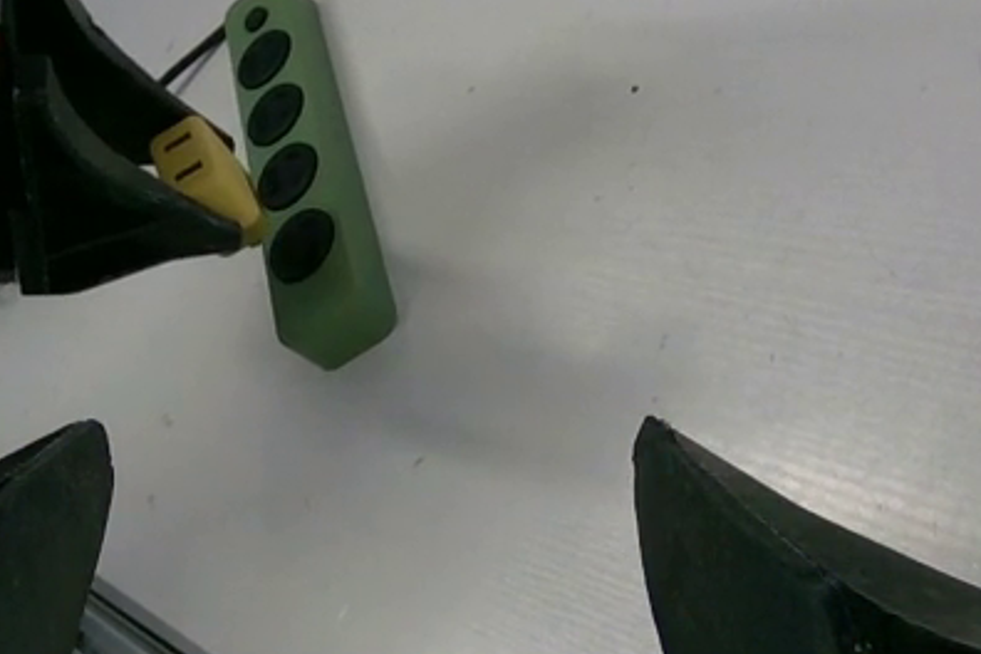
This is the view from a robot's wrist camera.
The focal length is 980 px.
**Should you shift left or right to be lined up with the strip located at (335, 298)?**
left

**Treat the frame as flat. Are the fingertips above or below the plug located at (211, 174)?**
below

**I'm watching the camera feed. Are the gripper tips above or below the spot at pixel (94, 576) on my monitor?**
above

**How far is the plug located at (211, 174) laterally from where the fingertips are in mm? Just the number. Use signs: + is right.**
-70

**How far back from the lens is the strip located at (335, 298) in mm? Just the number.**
413

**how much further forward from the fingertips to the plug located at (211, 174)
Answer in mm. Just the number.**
209

